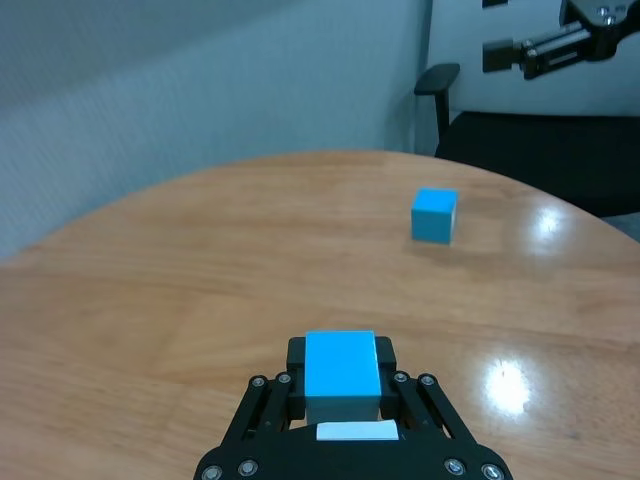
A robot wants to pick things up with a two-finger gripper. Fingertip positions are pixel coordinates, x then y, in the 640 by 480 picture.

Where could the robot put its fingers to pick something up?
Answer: [[401, 220], [468, 228]]

